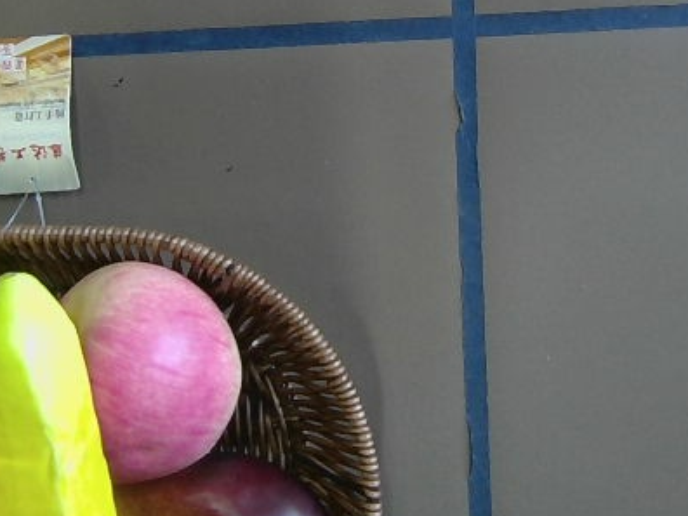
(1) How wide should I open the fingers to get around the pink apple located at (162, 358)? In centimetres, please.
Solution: 5.6
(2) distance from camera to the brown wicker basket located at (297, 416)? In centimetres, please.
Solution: 36.0
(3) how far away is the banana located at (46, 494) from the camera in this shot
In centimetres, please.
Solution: 25.6
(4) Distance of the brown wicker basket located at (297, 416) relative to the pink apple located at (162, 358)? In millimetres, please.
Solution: 92
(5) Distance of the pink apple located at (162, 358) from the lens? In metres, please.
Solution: 0.291
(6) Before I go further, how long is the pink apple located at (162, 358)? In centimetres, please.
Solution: 7.9
